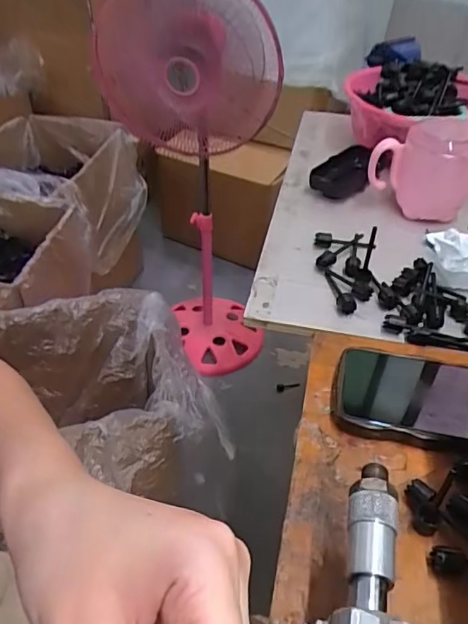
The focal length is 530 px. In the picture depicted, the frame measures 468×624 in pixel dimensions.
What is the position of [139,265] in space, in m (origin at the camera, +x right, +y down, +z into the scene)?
(-0.306, -0.149, 1.714)

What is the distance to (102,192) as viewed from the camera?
137.8 cm

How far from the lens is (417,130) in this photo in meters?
0.560

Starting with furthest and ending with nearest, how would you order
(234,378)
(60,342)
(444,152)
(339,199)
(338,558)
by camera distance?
(234,378)
(60,342)
(339,199)
(444,152)
(338,558)

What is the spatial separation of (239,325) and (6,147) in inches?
32.70

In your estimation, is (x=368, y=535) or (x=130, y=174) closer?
(x=368, y=535)

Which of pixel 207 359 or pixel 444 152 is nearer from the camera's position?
pixel 444 152

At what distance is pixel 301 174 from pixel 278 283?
206mm

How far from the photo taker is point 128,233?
4.731 ft

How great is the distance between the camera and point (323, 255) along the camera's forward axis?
0.526 metres

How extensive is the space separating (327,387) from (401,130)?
1.170 feet

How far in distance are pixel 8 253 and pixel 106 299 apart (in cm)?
40.6

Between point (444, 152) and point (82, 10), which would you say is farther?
point (82, 10)

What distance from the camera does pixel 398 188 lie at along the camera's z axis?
1.977 ft

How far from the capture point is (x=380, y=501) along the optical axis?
25.1cm

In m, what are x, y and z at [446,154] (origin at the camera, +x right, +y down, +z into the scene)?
(0.210, -0.155, 0.534)

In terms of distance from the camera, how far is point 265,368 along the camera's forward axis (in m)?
1.403

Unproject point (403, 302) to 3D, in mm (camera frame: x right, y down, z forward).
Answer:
(152, -8, 476)

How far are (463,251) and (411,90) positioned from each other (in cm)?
27.4

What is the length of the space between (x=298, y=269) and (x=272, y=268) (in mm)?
25

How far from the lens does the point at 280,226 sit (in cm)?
58.4

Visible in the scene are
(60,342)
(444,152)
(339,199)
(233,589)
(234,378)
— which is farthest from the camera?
(234,378)

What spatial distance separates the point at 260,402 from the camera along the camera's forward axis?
131.9 centimetres
